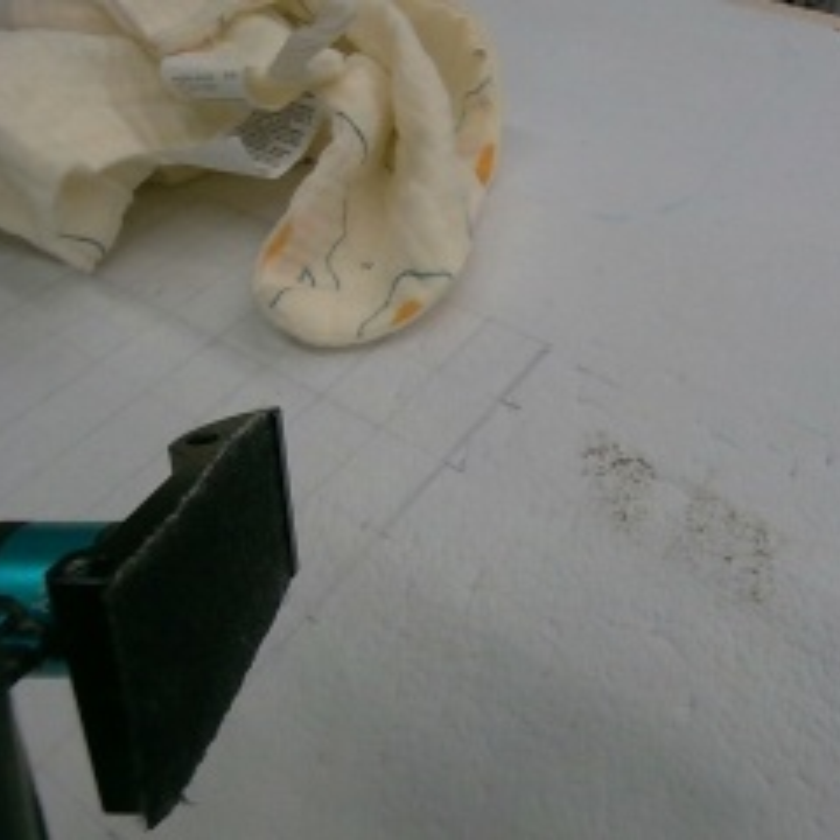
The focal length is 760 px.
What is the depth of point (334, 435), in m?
0.186
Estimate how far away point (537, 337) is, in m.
0.210
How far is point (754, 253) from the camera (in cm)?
23.6
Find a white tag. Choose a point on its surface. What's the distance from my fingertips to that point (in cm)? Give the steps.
Where the fingertips would meet: at (570, 463), depth ≈ 11.2 cm
White tag: at (257, 152), depth ≈ 21.0 cm
Forward = object depth − fingertip depth = 21.0 − 11.2 = 9.8 cm
Right of the fingertips ≈ -7.9 cm
Down from the fingertips ≈ -8.0 cm
Straight-line distance = √(forward² + right² + down²) = √(9.8² + (-7.9)² + (-8.0)²) = 14.9 cm
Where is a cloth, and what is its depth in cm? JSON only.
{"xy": [127, 89], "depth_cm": 21.1}
